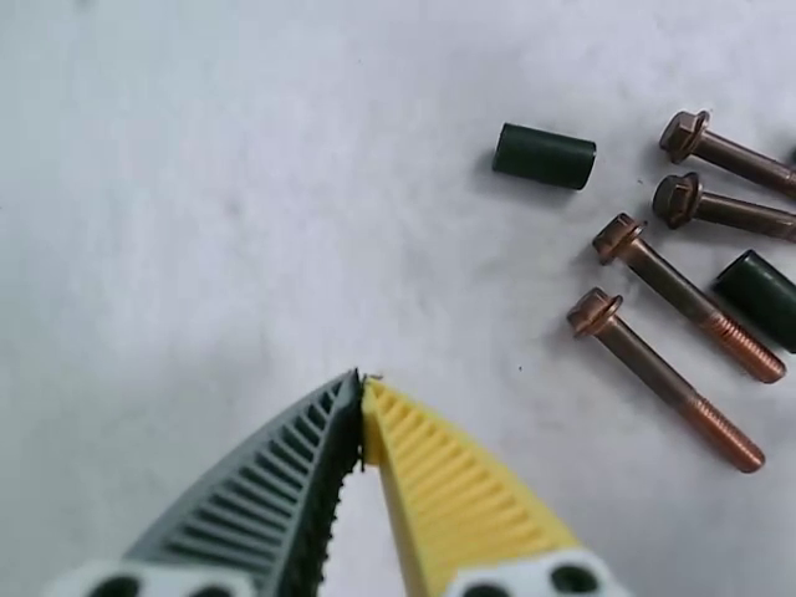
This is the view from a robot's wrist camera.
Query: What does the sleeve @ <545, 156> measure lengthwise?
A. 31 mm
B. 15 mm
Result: A. 31 mm
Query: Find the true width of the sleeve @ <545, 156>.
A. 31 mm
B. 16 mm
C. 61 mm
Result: B. 16 mm
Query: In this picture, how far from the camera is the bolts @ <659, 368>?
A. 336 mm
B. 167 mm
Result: B. 167 mm
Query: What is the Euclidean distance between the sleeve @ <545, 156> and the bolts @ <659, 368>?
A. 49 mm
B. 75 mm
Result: B. 75 mm
